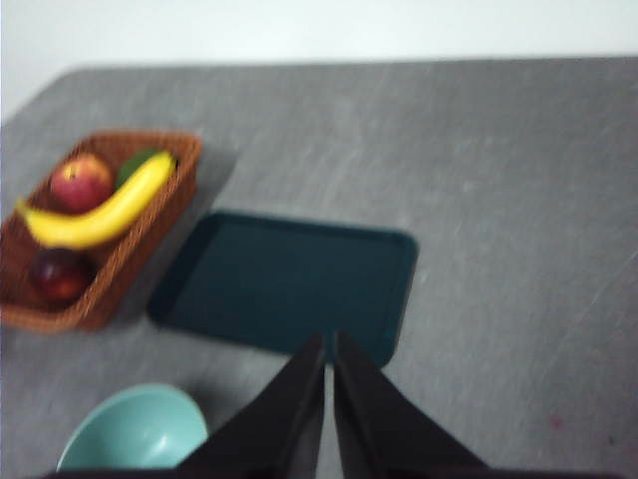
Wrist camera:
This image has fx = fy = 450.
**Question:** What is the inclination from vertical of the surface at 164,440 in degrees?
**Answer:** 63 deg

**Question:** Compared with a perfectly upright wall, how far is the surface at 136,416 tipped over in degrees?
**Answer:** 24 deg

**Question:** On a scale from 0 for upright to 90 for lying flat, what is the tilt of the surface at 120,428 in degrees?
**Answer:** 30 deg

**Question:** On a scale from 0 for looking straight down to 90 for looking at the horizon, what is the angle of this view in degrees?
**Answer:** 41 deg

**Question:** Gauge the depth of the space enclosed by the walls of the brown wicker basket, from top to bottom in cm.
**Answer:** 5 cm

